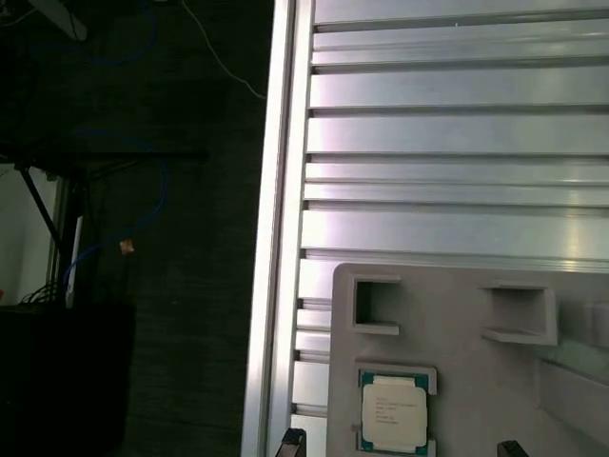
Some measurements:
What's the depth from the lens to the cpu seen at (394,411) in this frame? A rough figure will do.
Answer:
Roughly 10 inches
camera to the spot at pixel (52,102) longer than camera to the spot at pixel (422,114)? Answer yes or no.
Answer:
Yes
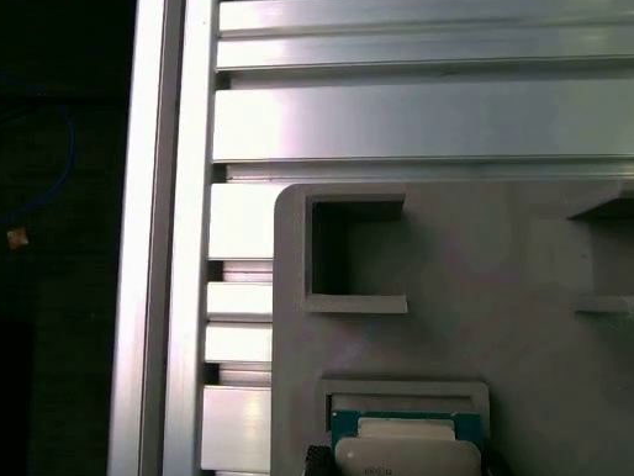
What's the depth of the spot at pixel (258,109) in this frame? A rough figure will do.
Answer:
Roughly 8 inches
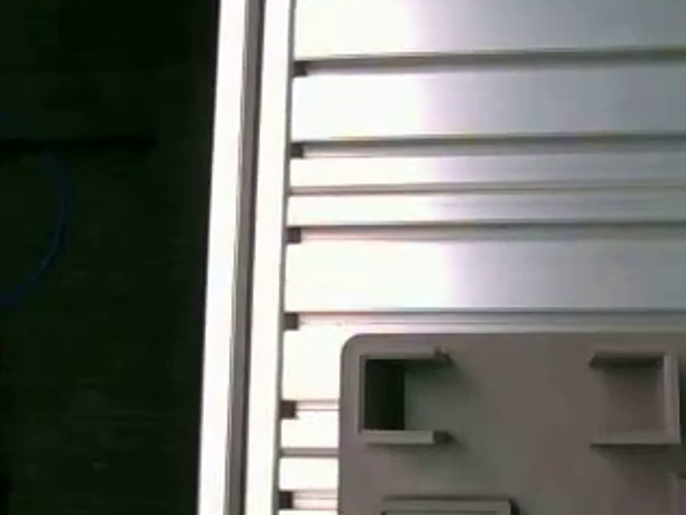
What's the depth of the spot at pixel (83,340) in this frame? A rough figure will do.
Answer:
Roughly 52 inches
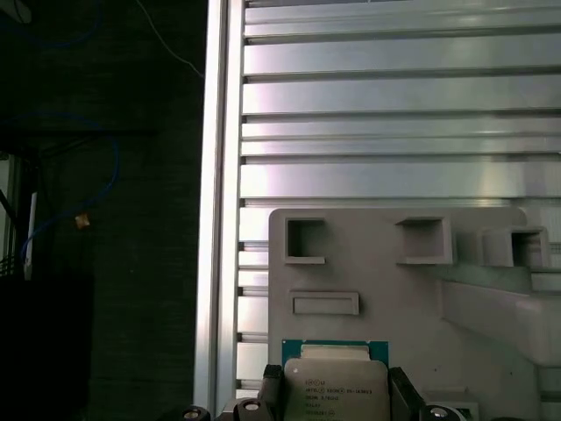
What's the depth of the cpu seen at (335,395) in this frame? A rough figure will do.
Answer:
Roughly 5 inches
